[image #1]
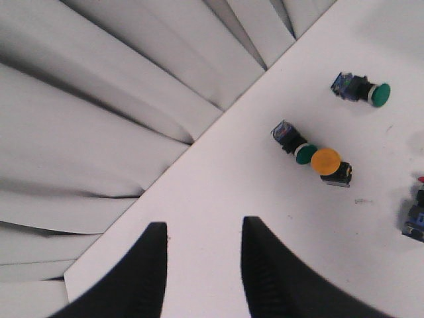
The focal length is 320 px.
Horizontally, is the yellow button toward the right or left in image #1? right
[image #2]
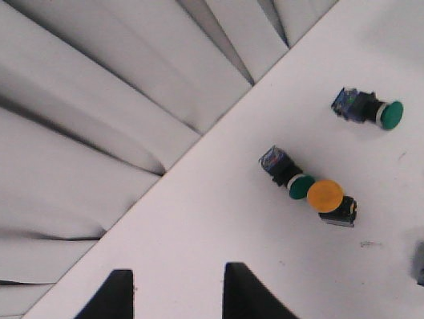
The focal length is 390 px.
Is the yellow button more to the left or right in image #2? right
